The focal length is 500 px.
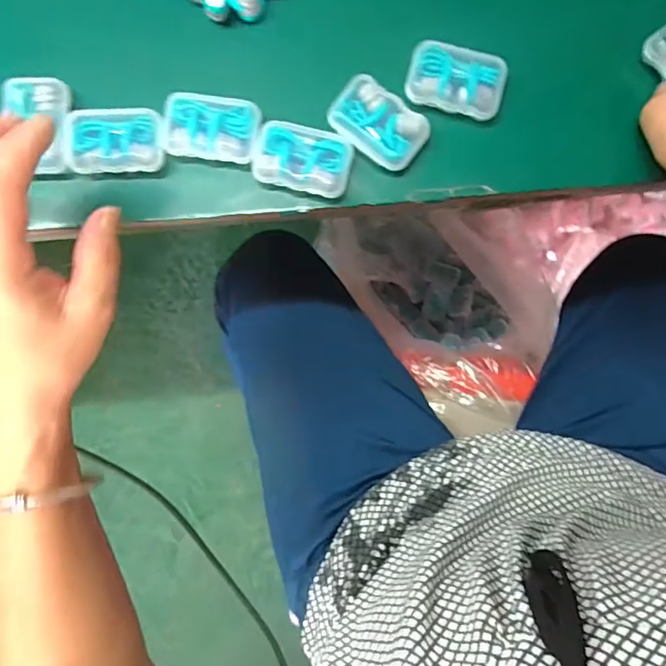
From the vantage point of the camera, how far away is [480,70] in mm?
294

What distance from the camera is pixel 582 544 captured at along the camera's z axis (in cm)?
28.7

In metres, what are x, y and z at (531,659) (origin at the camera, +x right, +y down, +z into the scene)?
(0.089, 0.146, 0.224)

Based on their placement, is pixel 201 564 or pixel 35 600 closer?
pixel 35 600

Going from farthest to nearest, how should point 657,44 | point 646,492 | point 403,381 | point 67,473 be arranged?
point 403,381, point 646,492, point 657,44, point 67,473

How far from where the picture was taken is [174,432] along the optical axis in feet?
3.430

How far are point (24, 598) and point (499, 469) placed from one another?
1.000ft

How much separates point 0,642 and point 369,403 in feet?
1.059

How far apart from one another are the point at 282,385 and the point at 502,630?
0.302 meters

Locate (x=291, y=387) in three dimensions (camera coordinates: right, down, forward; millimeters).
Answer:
(-42, 54, 497)

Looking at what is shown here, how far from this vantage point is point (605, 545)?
11.19 inches

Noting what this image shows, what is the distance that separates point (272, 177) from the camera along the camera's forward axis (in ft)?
0.967

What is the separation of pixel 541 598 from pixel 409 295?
0.589m

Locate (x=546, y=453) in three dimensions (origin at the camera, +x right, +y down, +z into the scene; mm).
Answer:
(165, 93, 385)

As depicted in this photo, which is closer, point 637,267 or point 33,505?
point 33,505

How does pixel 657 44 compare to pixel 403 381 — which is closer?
pixel 657 44

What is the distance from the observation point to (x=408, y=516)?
1.195 ft

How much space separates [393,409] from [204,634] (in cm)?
80.8

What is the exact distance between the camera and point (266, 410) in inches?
19.51

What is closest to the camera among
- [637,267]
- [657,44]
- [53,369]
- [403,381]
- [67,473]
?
[53,369]

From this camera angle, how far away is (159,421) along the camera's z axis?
3.413 ft

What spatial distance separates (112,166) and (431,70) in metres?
0.198

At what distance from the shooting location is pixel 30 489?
0.793 feet
